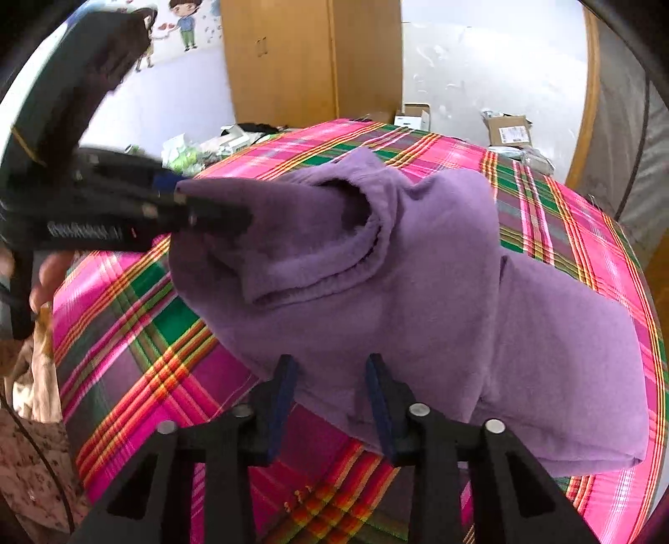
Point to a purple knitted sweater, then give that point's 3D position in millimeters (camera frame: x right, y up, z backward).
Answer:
[418, 272], at (47, 12, -135)

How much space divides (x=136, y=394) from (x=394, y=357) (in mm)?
164

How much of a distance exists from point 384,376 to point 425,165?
338 mm

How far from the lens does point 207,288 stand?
0.15 meters

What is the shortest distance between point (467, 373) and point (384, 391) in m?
0.04

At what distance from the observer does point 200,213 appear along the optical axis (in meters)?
0.11

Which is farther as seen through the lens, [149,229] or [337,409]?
[337,409]

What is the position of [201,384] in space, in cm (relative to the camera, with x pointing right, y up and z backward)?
(-7.8, -5.4, -13.3)

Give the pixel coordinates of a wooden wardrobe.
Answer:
(309, 58)

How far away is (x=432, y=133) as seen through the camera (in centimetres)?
46.6

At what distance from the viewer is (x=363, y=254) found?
151 millimetres

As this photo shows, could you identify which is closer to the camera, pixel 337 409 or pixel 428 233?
pixel 337 409

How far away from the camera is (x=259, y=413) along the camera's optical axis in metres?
0.07

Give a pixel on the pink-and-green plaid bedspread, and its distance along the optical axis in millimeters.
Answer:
[138,342], 153 millimeters

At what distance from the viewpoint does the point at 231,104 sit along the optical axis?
1.16 m

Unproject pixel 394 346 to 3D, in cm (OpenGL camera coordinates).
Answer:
(3.0, -2.5, -12.1)

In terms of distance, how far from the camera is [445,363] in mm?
108

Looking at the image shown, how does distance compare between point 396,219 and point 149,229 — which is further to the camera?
point 396,219

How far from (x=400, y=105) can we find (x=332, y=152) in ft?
3.77

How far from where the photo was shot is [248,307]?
15.3 cm
